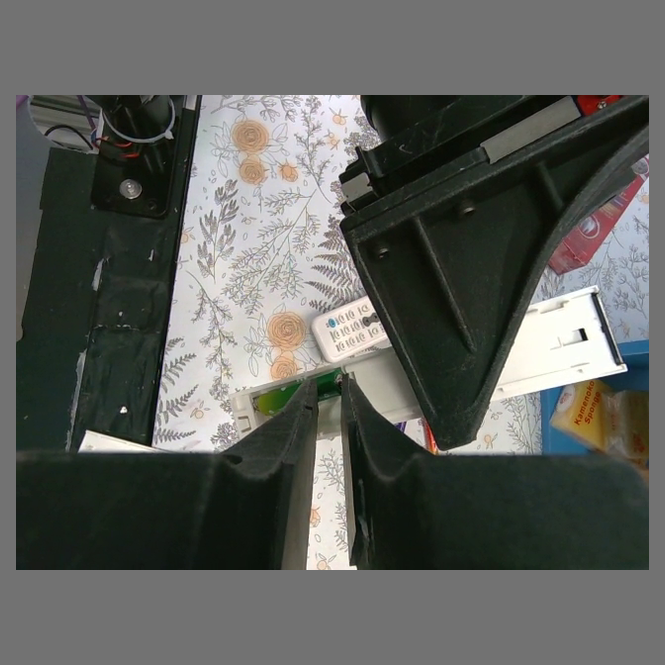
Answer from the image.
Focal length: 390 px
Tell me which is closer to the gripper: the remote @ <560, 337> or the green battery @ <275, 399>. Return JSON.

{"estimate": "green battery"}

